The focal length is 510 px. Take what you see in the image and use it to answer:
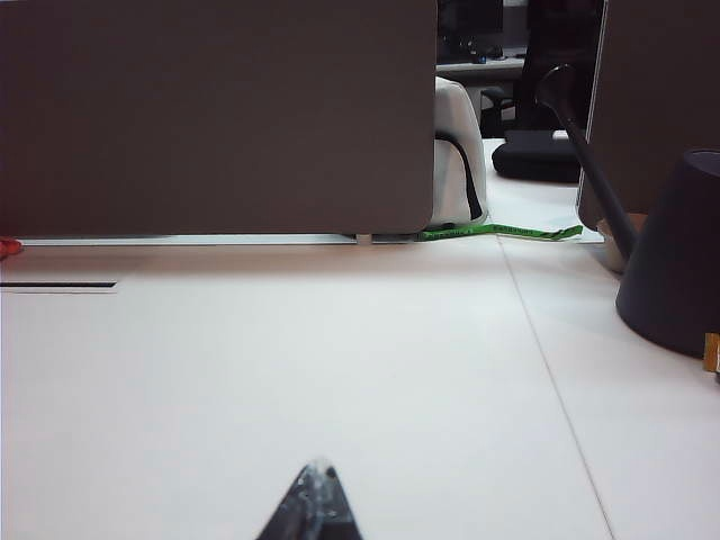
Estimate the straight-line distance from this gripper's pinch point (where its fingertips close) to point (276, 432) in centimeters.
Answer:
35.1

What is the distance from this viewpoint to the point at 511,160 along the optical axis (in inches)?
42.59

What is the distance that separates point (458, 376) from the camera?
48.4 cm

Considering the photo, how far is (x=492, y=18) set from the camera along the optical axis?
13.505ft

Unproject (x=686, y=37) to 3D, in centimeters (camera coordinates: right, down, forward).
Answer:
(38.5, -27.8, 61.5)

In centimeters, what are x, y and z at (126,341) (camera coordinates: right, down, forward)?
(-26.3, 8.0, 56.4)

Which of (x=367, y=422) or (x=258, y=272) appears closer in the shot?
(x=367, y=422)

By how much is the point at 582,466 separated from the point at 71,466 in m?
0.390

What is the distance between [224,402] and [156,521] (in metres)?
0.124

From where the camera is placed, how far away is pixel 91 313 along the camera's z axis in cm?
62.3

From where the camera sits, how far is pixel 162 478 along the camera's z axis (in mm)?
387

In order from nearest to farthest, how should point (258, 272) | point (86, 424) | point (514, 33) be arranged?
point (86, 424)
point (258, 272)
point (514, 33)

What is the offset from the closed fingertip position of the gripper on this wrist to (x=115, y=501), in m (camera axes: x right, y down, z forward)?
(-0.172, 0.130, 0.274)

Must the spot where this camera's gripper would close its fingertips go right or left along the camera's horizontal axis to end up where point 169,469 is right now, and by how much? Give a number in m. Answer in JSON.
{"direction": "left", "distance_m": 0.142}

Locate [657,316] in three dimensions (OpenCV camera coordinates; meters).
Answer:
(0.290, 0.048, 0.513)

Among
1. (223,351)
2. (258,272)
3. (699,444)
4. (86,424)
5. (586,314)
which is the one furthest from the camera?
(258,272)

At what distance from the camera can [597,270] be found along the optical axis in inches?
26.54

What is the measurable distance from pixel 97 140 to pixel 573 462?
713 mm

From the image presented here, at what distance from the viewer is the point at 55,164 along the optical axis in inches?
29.39

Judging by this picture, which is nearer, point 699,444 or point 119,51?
point 699,444

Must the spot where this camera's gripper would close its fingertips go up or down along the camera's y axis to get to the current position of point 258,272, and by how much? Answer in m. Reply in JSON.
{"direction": "up", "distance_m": 0.031}

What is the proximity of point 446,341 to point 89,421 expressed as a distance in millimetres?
342

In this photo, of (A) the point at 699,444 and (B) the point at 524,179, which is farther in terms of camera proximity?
(B) the point at 524,179

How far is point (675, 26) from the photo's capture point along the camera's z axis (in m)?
0.614

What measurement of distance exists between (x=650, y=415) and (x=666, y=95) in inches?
16.96

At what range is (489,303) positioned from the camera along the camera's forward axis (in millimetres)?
608

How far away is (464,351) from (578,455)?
155 millimetres
